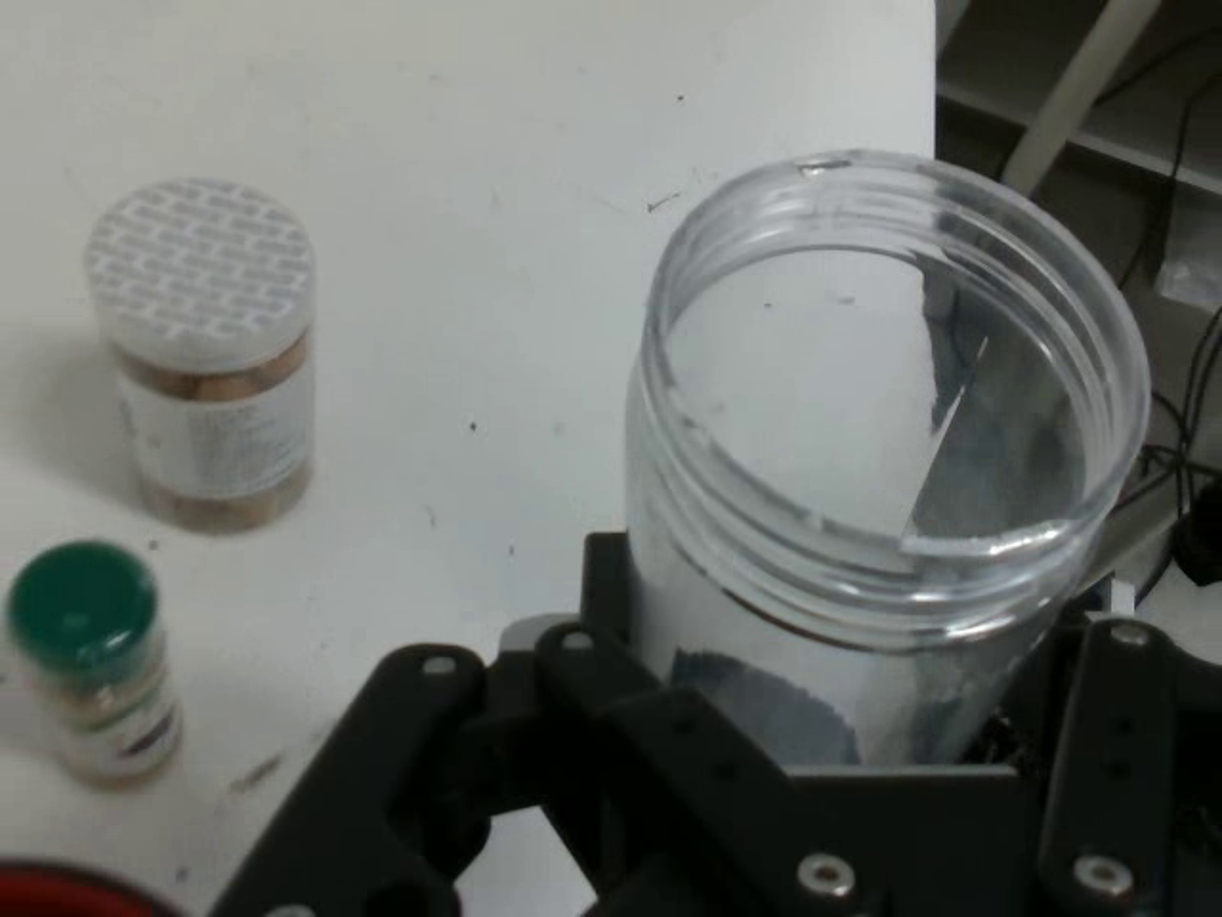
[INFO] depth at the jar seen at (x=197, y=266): 34.4 cm
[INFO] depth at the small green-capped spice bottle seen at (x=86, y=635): 29.6 cm
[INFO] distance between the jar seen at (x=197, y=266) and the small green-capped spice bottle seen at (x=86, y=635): 11.3 cm
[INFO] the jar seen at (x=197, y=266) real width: 5.8 cm
